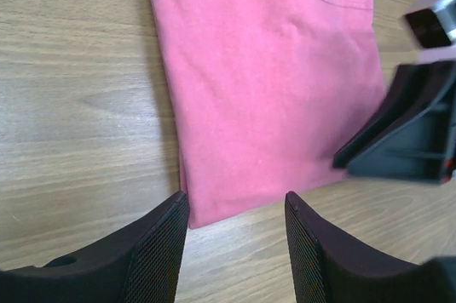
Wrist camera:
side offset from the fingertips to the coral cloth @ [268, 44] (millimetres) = right 24
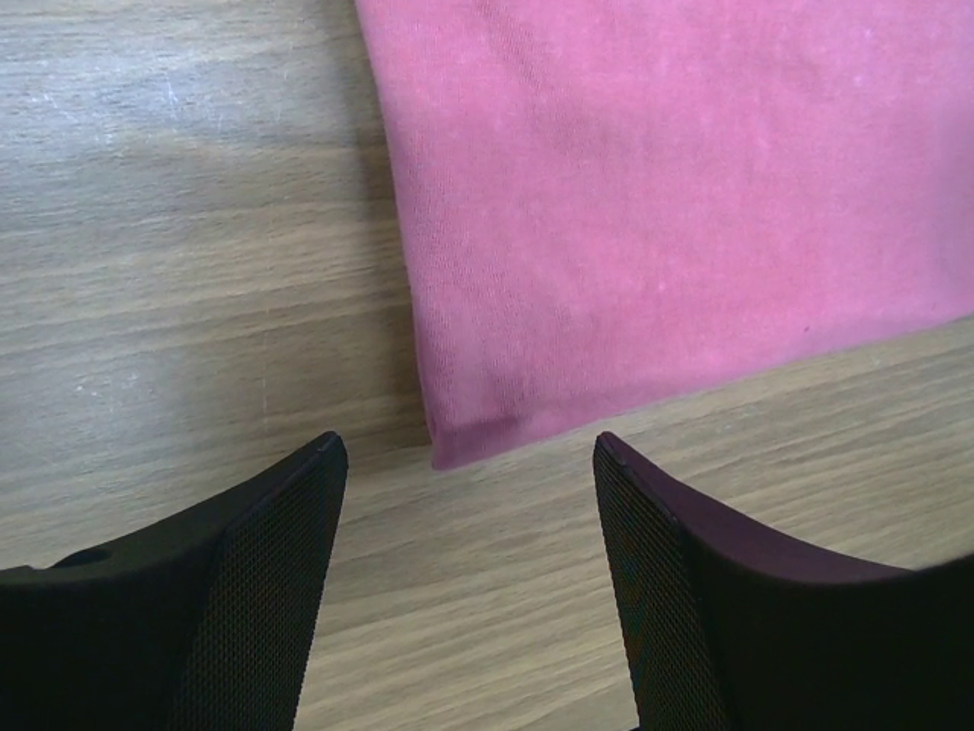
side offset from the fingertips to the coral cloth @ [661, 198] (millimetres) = right 57
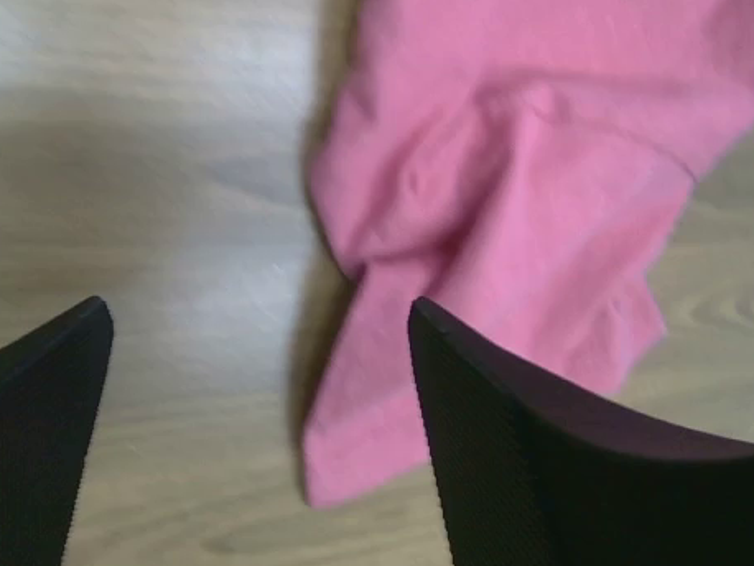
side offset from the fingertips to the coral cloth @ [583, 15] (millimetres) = right 120
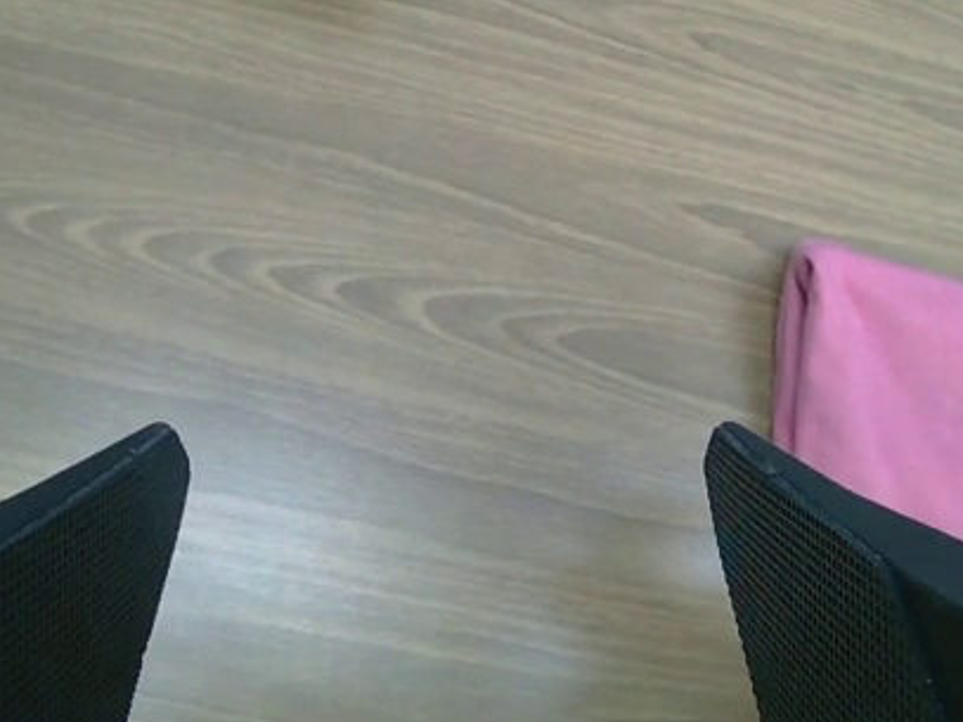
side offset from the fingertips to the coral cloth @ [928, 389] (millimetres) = right 193
